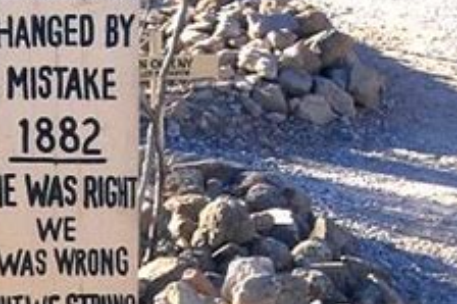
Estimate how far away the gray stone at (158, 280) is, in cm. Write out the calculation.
Edge pixels: (138, 292), (183, 263)
True size ≈ 22.8 cm
Size in pixels = sqrt((183 - 138)^2 + (292 - 263)^2) = 54 px
Focal length ≈ 2000 px
Distance from the camera = focal length * true size / size in pixels = 2000 * 22.8 / 54 = 844.4 cm
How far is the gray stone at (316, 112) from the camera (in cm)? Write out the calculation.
Edge pixels: (291, 109), (332, 109)
True size ≈ 28.8 cm
Size in pixels = 332 - 291 = 41 px
Distance from the camera = focal length * true size / size in pixels = 2000 * 28.8 / 41 = 1404.9 cm
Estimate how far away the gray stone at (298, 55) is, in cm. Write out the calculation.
Edge pixels: (280, 62), (320, 62)
True size ≈ 28.7 cm
Size in pixels = 320 - 280 = 40 px
Distance from the camera = focal length * true size / size in pixels = 2000 * 28.7 / 40 = 1435.0 cm
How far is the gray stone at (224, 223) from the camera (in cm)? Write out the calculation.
Edge pixels: (193, 232), (256, 232)
True size ≈ 28.3 cm
Size in pixels = 256 - 193 = 63 px
Distance from the camera = focal length * true size / size in pixels = 2000 * 28.3 / 63 = 898.4 cm
